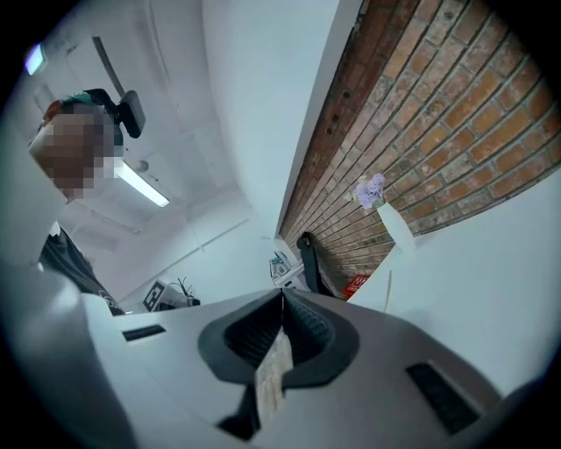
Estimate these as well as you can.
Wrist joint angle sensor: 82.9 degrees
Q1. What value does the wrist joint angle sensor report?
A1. 82.9 degrees

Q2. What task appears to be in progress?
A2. The gripper appears to be holding a thin, light-coloured object above a white surface.

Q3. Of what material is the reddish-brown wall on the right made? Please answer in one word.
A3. Brick

Q4. Give me the depth of the point at (188,172). Reply in plain English.
A4. I'd say 2.09 meters.

Q5. What's the camera depth reading for the spot at pixel (389,283)? Reply in plain English.
A5. It's about 0.35 meters away.

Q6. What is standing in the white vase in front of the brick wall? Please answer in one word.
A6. Flower

